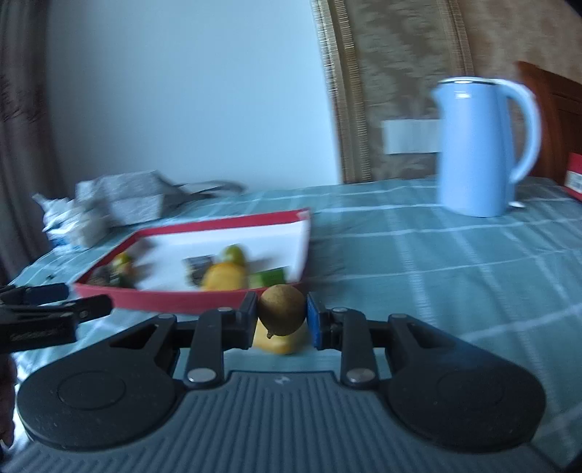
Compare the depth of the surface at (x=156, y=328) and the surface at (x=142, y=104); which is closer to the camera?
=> Of the surface at (x=156, y=328) and the surface at (x=142, y=104), the one in front from the camera's view is the surface at (x=156, y=328).
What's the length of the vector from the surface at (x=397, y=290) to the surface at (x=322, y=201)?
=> The distance from the surface at (x=397, y=290) to the surface at (x=322, y=201) is 0.315 m.
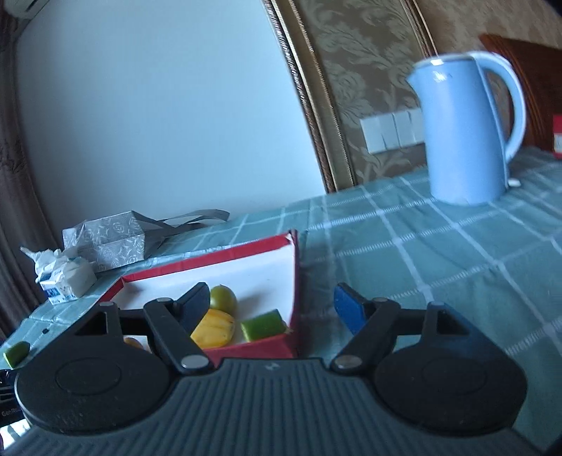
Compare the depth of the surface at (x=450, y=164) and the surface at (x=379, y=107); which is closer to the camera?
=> Of the surface at (x=450, y=164) and the surface at (x=379, y=107), the one in front from the camera's view is the surface at (x=450, y=164).
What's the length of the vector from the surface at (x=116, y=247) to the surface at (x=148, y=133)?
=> The distance from the surface at (x=116, y=247) to the surface at (x=148, y=133) is 0.404 m.
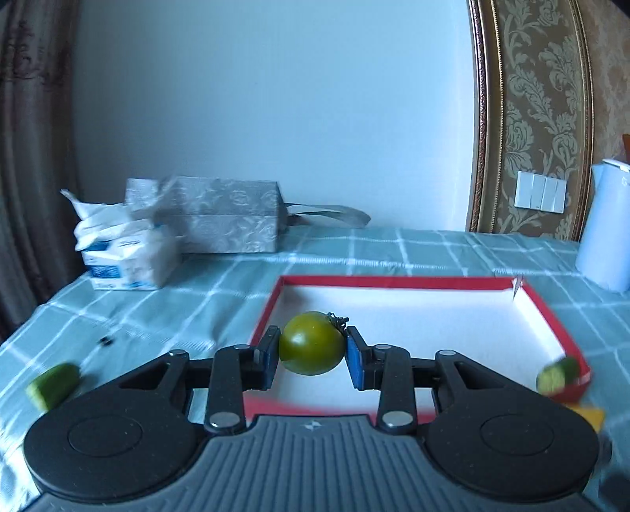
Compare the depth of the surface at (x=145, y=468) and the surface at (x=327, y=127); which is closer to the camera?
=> Of the surface at (x=145, y=468) and the surface at (x=327, y=127), the one in front from the camera's view is the surface at (x=145, y=468).
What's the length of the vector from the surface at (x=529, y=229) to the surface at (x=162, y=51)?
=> The distance from the surface at (x=529, y=229) to the surface at (x=162, y=51) is 1.127 m.
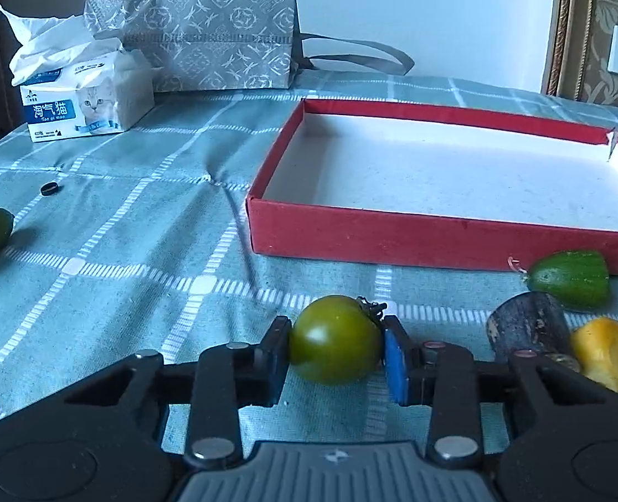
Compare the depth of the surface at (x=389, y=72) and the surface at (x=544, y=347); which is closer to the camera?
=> Of the surface at (x=389, y=72) and the surface at (x=544, y=347), the one in front from the camera's view is the surface at (x=544, y=347).
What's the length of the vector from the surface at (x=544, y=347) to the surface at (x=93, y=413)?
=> The distance from the surface at (x=544, y=347) to the surface at (x=93, y=413) is 0.143 m.
